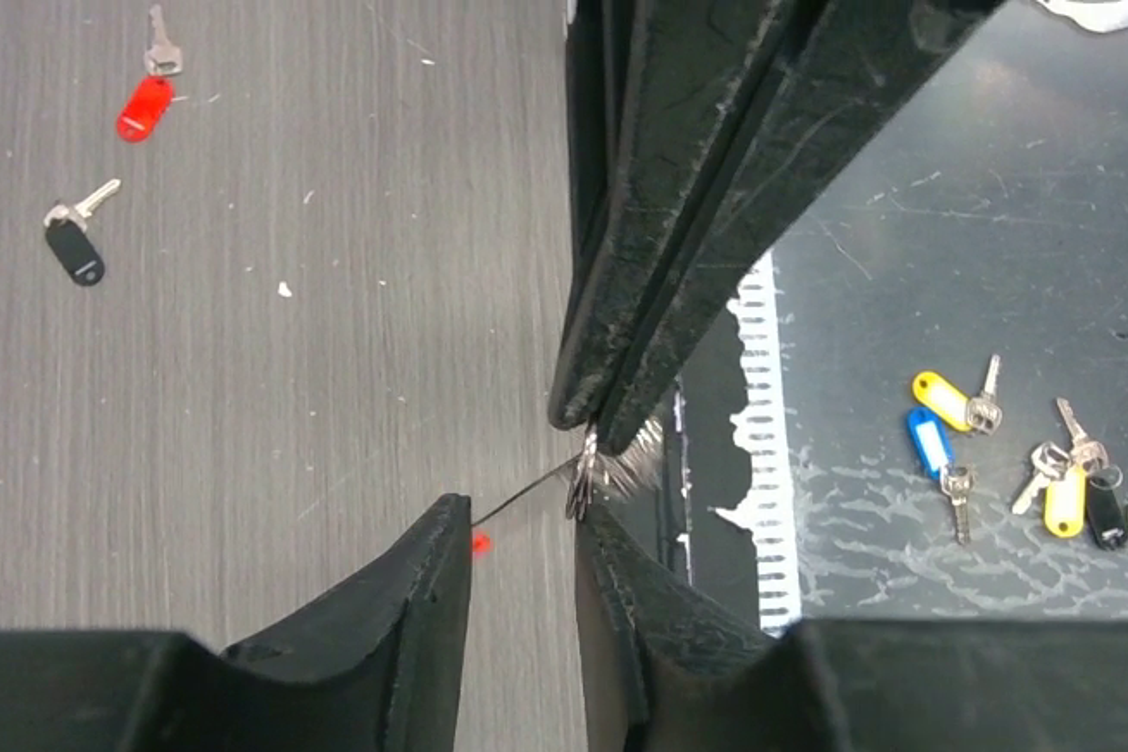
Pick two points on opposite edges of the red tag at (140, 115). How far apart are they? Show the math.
Physical size ≈ 5.0 cm
Opposite edges: (125, 140), (165, 78)
Size in the image = √((165 - 125)² + (140 - 78)²) = 74 px
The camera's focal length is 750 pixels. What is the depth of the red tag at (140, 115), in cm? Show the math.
Depth = focal length × physical size / size in the image = 750 × 5.0 / 74 = 50.7 cm
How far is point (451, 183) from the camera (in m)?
0.494
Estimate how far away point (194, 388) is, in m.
0.468
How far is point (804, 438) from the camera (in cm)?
47.8
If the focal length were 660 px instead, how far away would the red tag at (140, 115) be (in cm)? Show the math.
Depth = focal length × physical size / size in the image = 660 × 5.0 / 74 = 44.6 cm
